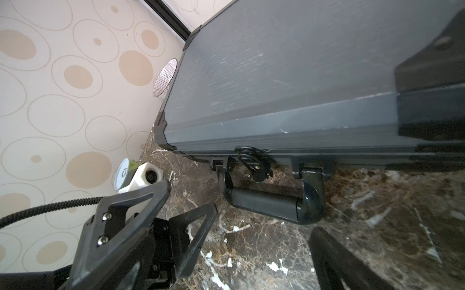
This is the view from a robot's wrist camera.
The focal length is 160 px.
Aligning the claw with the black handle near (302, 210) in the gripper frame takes 2.8 inches right and 1.6 inches down.
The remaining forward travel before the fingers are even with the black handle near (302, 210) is 2.2 inches.
